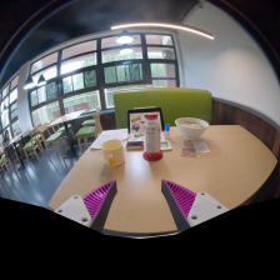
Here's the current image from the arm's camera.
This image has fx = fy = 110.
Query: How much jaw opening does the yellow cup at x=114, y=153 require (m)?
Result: About 0.072 m.
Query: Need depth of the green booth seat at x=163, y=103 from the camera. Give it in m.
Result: About 1.207 m.
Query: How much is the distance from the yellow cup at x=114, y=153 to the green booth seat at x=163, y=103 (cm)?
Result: About 100.8 cm.
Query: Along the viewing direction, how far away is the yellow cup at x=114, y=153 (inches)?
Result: About 15.4 in.
